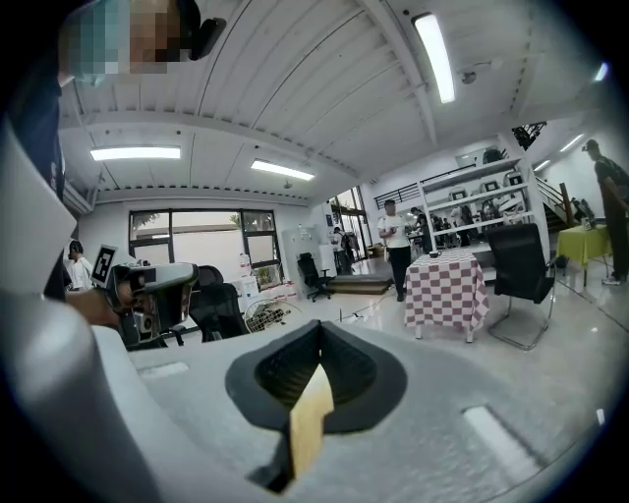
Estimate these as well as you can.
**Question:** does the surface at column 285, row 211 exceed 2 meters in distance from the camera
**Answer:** yep

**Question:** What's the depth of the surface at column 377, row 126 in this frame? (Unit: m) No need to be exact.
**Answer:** Around 2.1 meters.

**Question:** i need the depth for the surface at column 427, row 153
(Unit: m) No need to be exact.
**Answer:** I'd estimate 2.6 meters.

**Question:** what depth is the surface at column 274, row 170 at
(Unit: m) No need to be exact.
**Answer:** Roughly 2.3 meters.

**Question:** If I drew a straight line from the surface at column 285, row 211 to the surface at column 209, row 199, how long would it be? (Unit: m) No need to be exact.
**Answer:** That's roughly 2.3 meters.

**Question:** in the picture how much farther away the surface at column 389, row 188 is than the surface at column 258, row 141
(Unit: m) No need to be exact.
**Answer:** Roughly 5.4 meters.

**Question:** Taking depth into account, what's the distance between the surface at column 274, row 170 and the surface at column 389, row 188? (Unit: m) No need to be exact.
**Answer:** It comes to 7.0 meters.

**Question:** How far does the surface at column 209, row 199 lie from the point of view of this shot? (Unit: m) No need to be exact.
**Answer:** 3.2 meters from the camera.

